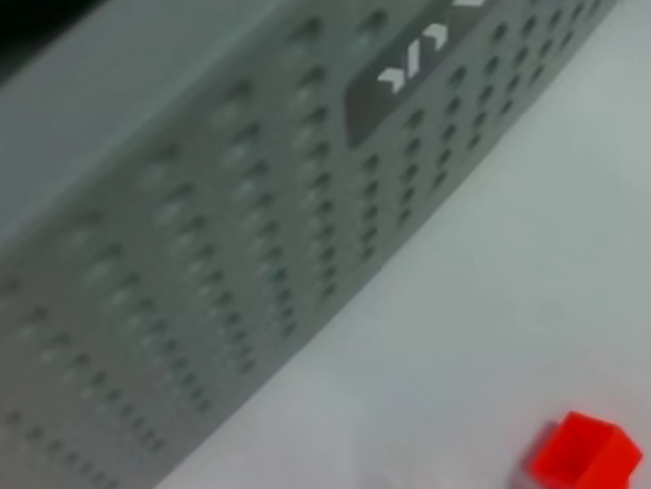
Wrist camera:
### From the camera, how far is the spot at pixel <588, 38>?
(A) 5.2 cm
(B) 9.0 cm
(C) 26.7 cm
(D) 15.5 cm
C

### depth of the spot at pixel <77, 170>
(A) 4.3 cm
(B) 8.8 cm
B

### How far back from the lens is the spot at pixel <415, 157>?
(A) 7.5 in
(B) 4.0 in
A

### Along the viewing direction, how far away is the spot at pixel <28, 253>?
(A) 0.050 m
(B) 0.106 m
B

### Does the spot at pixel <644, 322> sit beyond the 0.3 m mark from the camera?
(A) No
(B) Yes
A

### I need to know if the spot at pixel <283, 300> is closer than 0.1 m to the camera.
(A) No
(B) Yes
A

